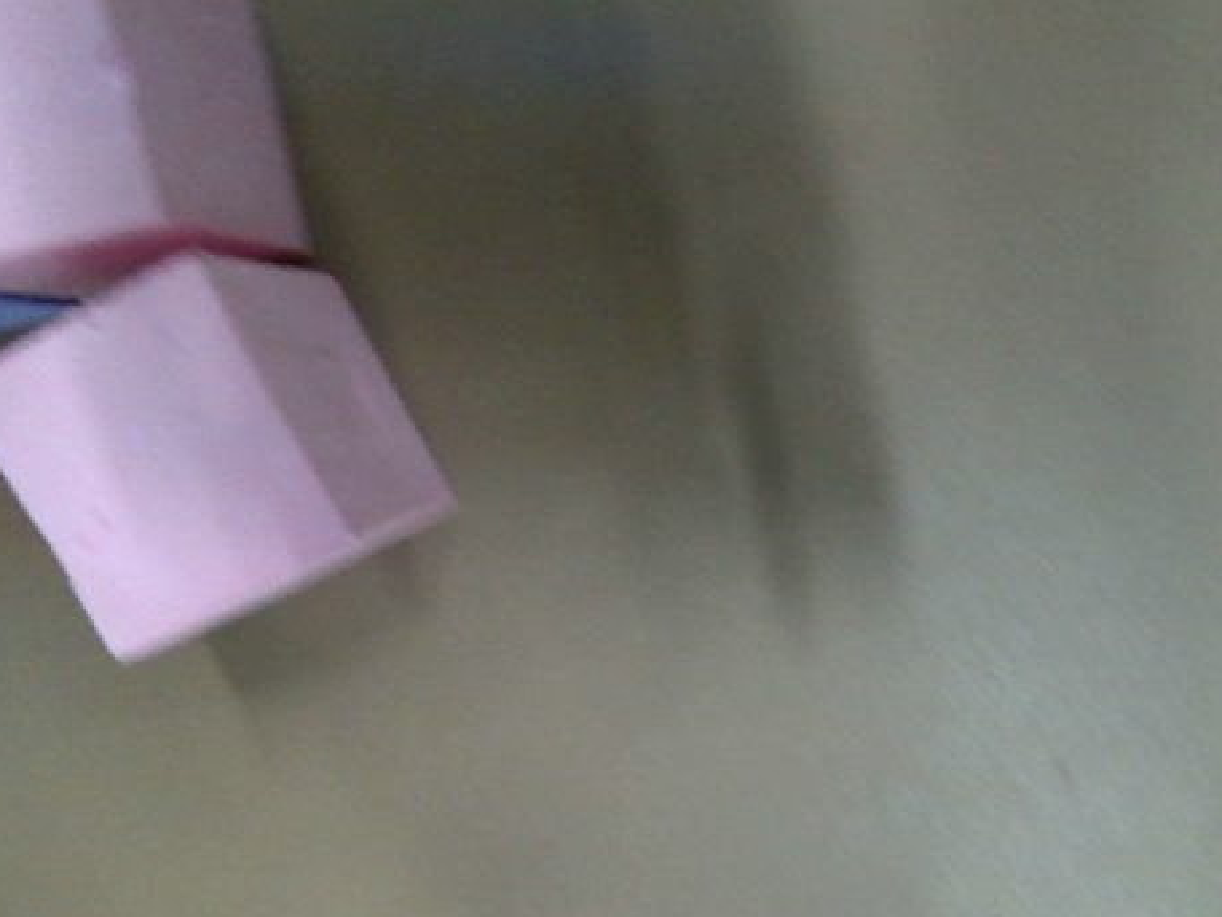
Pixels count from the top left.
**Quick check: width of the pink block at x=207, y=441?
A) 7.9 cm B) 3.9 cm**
A

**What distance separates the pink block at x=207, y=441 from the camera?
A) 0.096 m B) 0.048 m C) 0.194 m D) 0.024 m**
C

